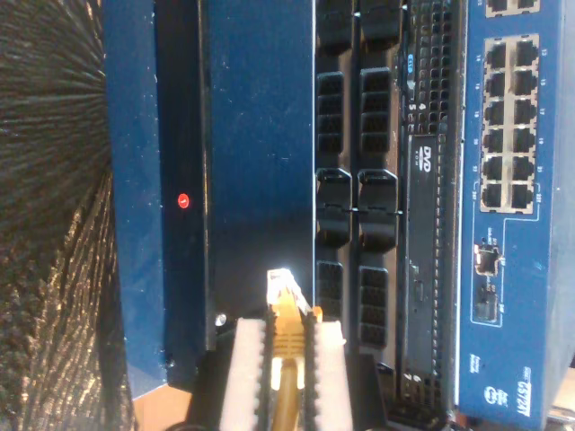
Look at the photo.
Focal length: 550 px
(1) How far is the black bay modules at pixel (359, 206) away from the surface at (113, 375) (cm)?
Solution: about 18.0 centimetres
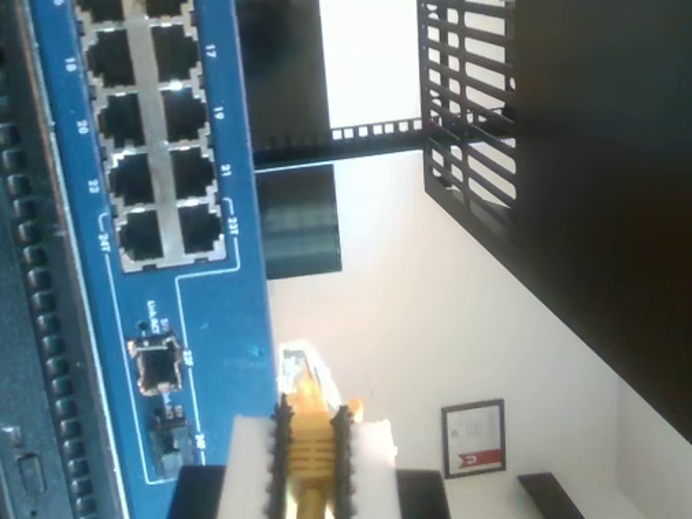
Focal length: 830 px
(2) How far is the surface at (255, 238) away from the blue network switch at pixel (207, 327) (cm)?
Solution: about 2.7 centimetres
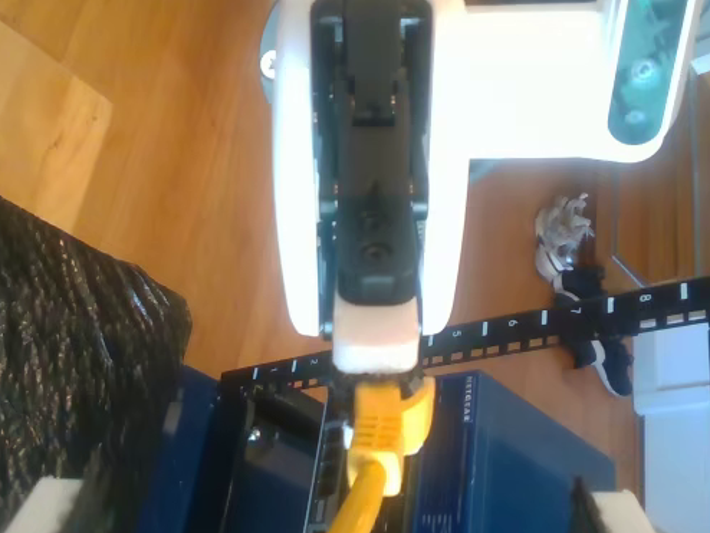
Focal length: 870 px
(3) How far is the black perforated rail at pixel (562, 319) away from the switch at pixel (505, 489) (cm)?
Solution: about 11.8 centimetres
